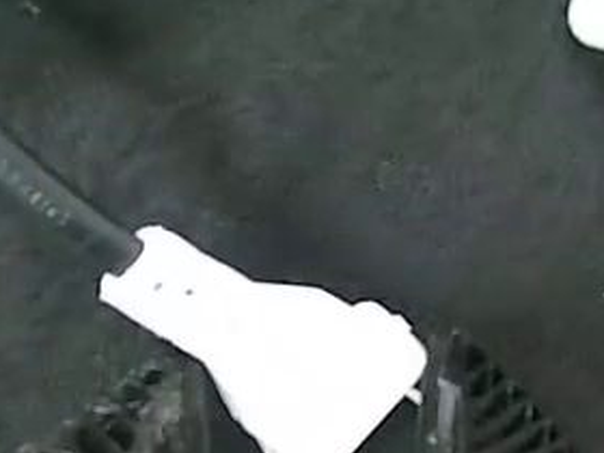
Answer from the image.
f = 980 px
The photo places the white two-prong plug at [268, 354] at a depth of 11.8 cm.
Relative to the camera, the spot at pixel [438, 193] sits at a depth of 13.1 cm.
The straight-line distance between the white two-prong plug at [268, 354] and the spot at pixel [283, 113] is 3.2 cm.
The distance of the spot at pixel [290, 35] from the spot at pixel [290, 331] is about 3.8 cm.
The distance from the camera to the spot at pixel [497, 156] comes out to 13.1 cm.
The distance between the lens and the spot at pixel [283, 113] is 12.8 cm.
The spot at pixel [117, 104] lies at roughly 12.6 cm from the camera.
